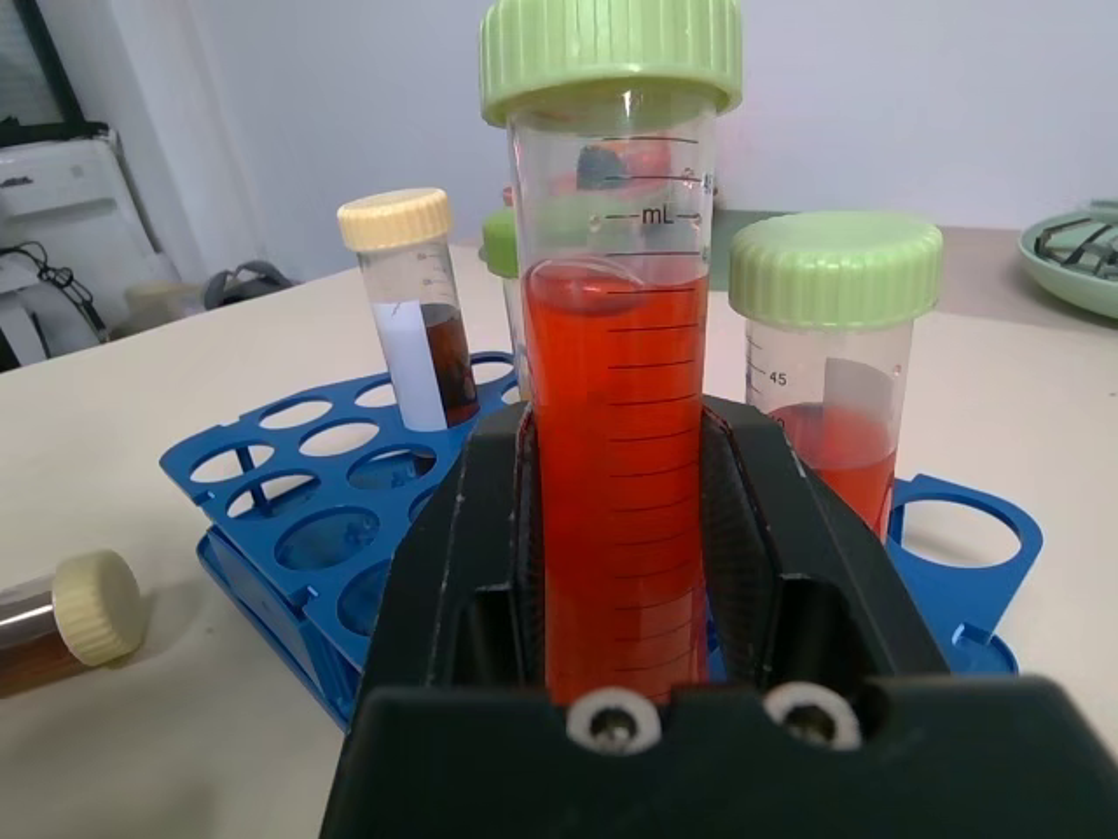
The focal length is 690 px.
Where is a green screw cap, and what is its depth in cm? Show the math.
Position in the image: (813, 270)
Edges: (732, 270), (940, 270)
Size in the image = 940 - 732 = 208 px
Real size ≈ 3.0 cm
Depth = focal length · real size / size in the image = 690 · 3.0 / 208 = 10.0 cm
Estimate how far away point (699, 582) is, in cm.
10.4
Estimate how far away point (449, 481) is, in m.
0.079
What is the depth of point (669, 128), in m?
0.080
